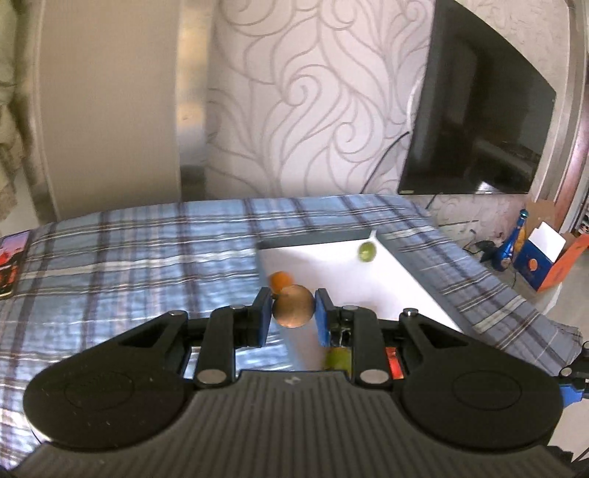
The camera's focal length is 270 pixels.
Operator: I'm trying to figure out if the surface at (x=269, y=363) or the surface at (x=261, y=162) is closer to the camera. Which?
Robot: Looking at the surface at (x=269, y=363) and the surface at (x=261, y=162), what sits nearer the lens is the surface at (x=269, y=363).
Operator: Give me the depth of the surface at (x=228, y=228). Use m.
Robot: In this image, the depth of the surface at (x=228, y=228) is roughly 0.397 meters.
Operator: What is the Euclidean distance between the surface at (x=261, y=162) and the surface at (x=205, y=331)? Use m.
Robot: The real-world distance between the surface at (x=261, y=162) and the surface at (x=205, y=331) is approximately 0.521 meters.
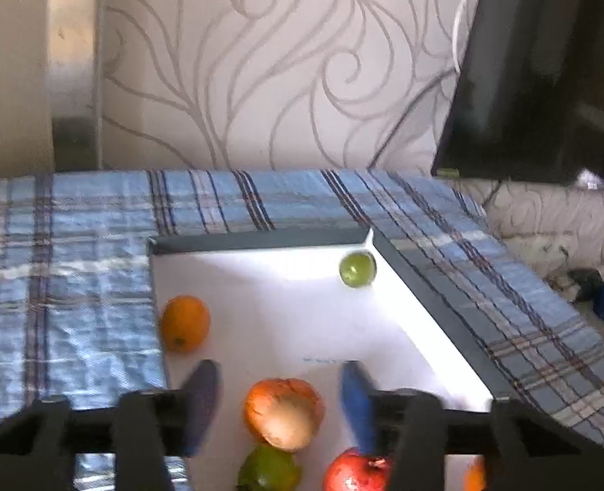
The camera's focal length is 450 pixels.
Operator: I'm trying to figure out if the surface at (x=392, y=336) or the surface at (x=173, y=180) is closer to the camera. Which?
Robot: Looking at the surface at (x=392, y=336) and the surface at (x=173, y=180), what sits nearer the lens is the surface at (x=392, y=336).
Operator: Give me the depth of the surface at (x=410, y=273). Use m.
Robot: In this image, the depth of the surface at (x=410, y=273) is roughly 0.303 meters.
Operator: What is the Euclidean distance between the surface at (x=392, y=336) and the surface at (x=173, y=180)? Use m.
Robot: The real-world distance between the surface at (x=392, y=336) and the surface at (x=173, y=180) is approximately 0.243 meters.
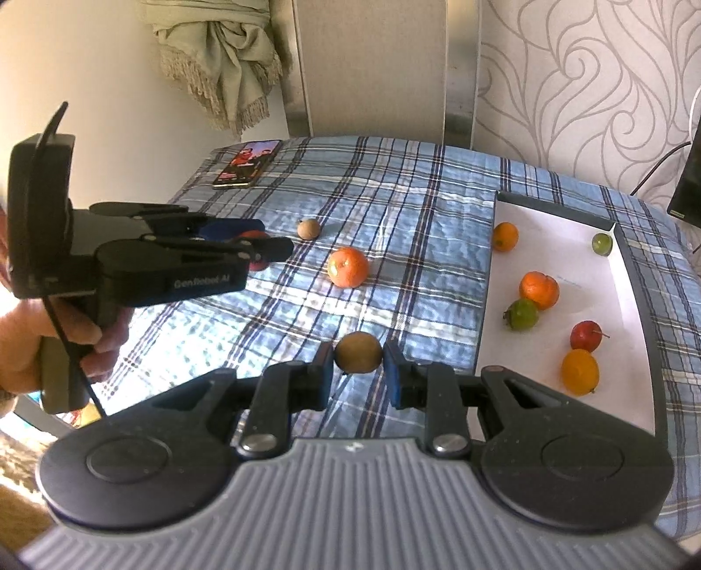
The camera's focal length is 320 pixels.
Operator: I'm trying to figure out if the surface at (x=507, y=81) or the surface at (x=623, y=319) is closer to the camera. Which?
Robot: Looking at the surface at (x=507, y=81) and the surface at (x=623, y=319), what sits nearer the lens is the surface at (x=623, y=319).
Operator: Give me the depth of the surface at (x=546, y=188). Use m.
Robot: In this image, the depth of the surface at (x=546, y=188) is roughly 0.423 meters.
Operator: What is the Euclidean distance between the surface at (x=221, y=475) and the surface at (x=384, y=265)? Use m.
Robot: The real-world distance between the surface at (x=221, y=475) and the surface at (x=384, y=265) is approximately 0.299 meters.
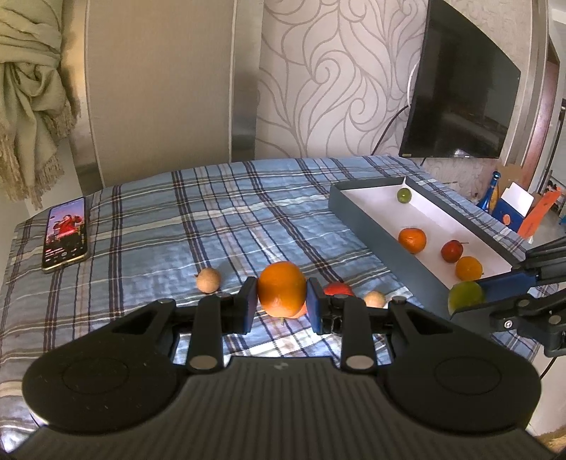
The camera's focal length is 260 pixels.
Operator: I'm trying to figure out if the surface at (x=279, y=163) or the surface at (x=356, y=291) is closer to the camera. Which?
Robot: Looking at the surface at (x=279, y=163) and the surface at (x=356, y=291), what sits nearer the lens is the surface at (x=356, y=291).
Operator: Give me the depth of the surface at (x=423, y=318). Use m.
Robot: In this image, the depth of the surface at (x=423, y=318) is roughly 0.080 meters.
Operator: What is the Euclidean distance between the surface at (x=356, y=291) and the surface at (x=279, y=163)? Use m.
Robot: The real-world distance between the surface at (x=356, y=291) and the surface at (x=279, y=163) is approximately 0.292 meters.
